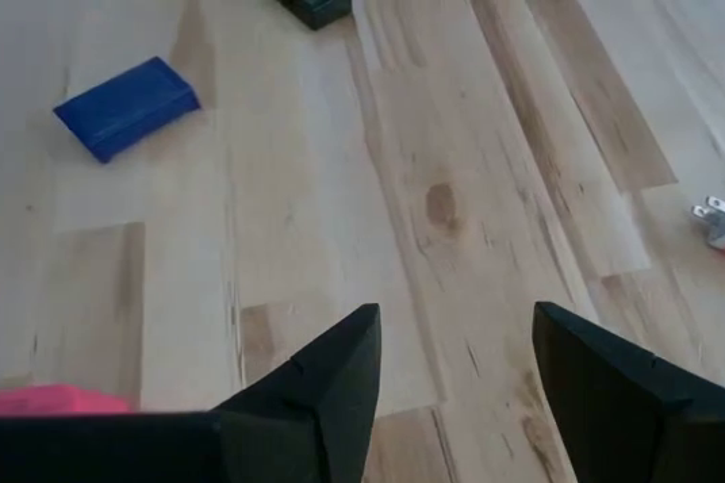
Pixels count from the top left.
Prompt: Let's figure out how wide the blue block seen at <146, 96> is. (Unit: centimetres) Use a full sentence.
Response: The physical width of the blue block seen at <146, 96> comes out to 3.6 centimeters.

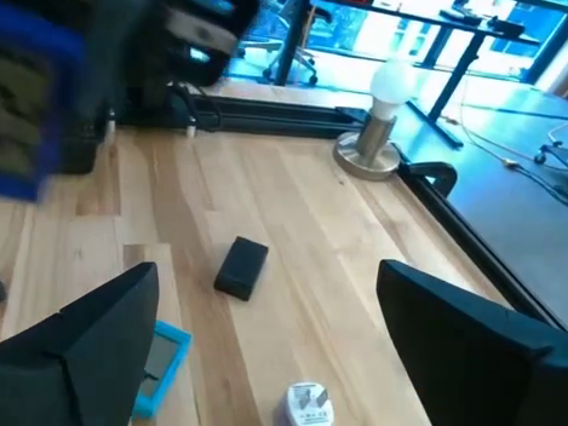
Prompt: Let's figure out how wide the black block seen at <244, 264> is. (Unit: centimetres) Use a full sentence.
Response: The physical width of the black block seen at <244, 264> comes out to 3.4 centimeters.

